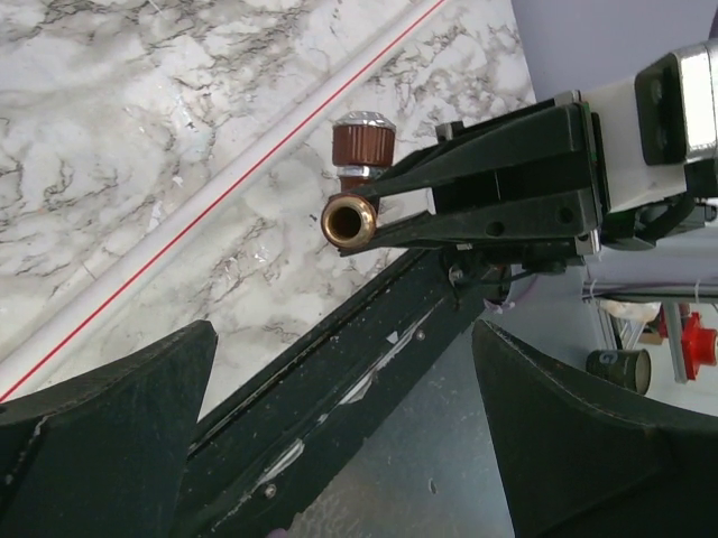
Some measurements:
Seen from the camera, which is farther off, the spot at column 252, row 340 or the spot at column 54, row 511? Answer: the spot at column 252, row 340
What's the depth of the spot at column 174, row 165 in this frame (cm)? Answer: approx. 34.4 centimetres
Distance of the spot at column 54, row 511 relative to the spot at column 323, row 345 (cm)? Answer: approx. 37.2 centimetres
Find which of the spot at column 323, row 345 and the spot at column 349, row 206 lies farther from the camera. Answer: the spot at column 323, row 345
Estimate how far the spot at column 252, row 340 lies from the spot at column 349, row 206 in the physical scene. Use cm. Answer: approx. 22.2 centimetres
